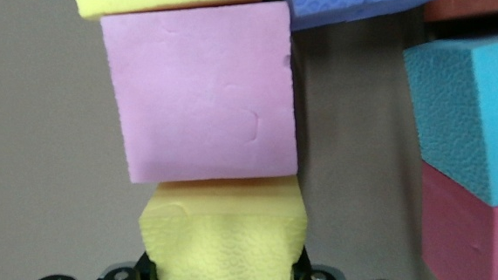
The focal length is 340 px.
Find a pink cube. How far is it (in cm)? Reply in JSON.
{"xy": [204, 92], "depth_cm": 11.6}
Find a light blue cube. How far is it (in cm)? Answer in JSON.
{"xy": [475, 118], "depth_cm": 12.0}
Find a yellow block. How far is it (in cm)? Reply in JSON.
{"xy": [227, 265], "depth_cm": 12.1}
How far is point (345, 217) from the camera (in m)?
0.19
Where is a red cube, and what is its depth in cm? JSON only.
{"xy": [482, 258], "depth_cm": 13.3}
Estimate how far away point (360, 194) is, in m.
0.18
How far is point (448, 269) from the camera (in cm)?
16.1
